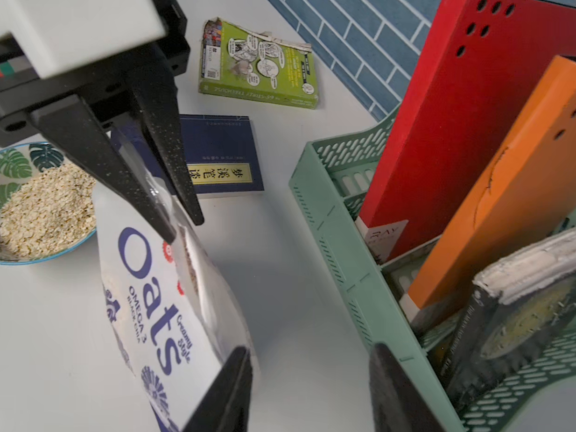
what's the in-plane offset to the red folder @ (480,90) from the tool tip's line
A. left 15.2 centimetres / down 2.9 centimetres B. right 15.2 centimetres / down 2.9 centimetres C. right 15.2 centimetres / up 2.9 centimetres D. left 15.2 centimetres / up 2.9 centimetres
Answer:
C
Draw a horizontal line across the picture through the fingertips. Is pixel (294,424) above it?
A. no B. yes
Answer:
A
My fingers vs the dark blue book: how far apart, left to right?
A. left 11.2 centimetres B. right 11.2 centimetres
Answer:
A
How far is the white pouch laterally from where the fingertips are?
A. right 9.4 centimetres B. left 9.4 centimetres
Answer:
B
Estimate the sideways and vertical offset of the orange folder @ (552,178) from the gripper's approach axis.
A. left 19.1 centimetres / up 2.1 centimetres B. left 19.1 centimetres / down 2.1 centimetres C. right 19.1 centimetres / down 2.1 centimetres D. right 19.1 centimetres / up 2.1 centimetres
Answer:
C
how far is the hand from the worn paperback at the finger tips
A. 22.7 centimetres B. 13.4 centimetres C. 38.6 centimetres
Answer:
A
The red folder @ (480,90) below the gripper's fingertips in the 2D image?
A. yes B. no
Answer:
B
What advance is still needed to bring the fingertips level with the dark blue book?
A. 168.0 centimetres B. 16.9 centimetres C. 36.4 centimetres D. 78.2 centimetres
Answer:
C
